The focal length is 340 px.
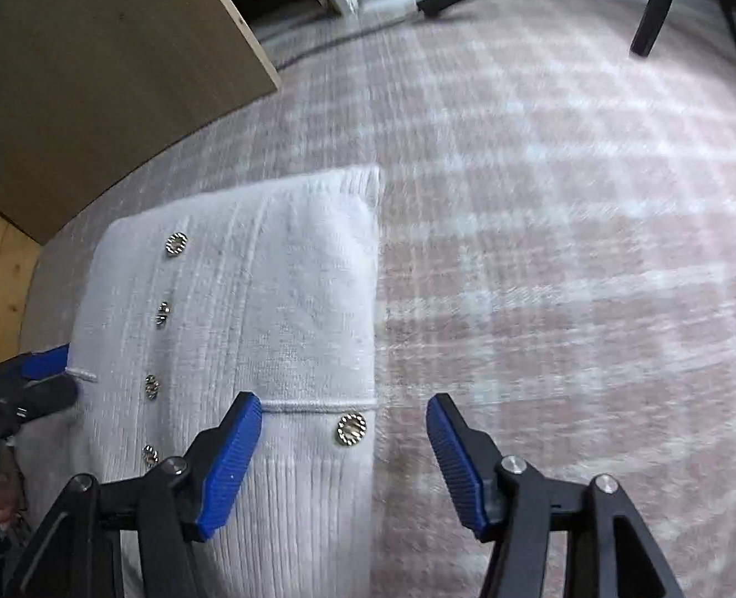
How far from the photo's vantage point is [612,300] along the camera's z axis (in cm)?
13.7

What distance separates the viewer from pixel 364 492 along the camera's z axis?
13.9cm

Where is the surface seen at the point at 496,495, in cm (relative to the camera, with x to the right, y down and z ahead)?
(3.2, 4.6, 6.7)

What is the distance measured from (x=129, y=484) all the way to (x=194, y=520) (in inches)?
0.95

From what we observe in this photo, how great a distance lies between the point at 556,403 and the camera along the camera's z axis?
13.1 centimetres

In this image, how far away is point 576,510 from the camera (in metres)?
0.060

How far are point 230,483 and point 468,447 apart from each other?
2.67 inches

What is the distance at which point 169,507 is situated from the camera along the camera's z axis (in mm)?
55

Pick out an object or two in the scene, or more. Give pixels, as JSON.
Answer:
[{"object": "table", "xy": [563, 273]}]

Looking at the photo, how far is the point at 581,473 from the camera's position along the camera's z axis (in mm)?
115

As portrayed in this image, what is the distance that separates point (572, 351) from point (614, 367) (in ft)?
0.082

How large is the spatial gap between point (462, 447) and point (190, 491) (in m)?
0.072

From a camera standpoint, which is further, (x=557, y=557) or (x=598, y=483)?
(x=557, y=557)

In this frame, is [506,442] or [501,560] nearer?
[501,560]

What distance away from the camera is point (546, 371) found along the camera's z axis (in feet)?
0.452

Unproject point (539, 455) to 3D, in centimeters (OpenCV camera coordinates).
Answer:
(7.7, 6.8, 12.5)

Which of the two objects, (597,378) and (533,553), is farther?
(597,378)

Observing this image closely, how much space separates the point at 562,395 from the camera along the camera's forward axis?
131 millimetres
